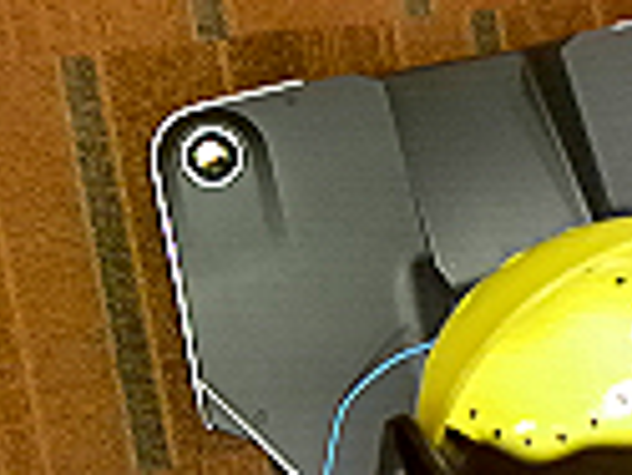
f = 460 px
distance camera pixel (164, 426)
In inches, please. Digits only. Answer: 26.9
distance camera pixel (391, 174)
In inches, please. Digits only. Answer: 17.0
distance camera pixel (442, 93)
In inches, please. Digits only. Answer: 18.0
